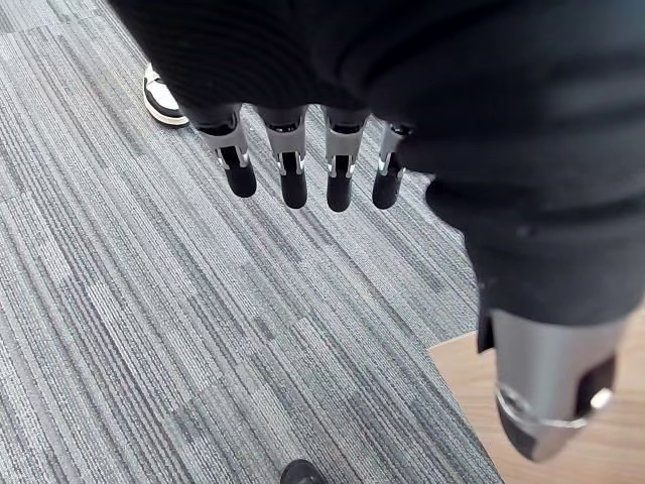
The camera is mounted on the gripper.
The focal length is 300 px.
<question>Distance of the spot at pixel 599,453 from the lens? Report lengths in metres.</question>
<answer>Approx. 0.299 m</answer>
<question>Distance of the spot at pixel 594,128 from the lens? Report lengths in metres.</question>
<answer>Approx. 0.033 m</answer>
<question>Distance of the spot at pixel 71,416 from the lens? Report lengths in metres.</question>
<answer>Approx. 0.421 m</answer>
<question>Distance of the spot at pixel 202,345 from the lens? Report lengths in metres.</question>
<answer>Approx. 0.494 m</answer>
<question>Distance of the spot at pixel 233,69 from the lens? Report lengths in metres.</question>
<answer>Approx. 0.065 m</answer>
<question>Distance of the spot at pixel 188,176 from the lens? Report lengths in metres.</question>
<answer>Approx. 0.624 m</answer>
